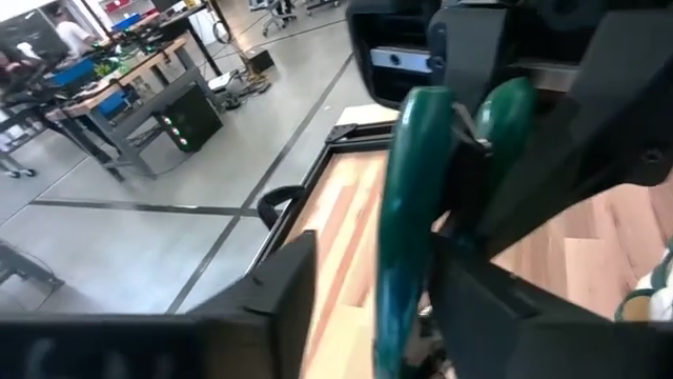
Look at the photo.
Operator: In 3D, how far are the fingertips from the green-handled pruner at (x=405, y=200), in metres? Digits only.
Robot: 0.026
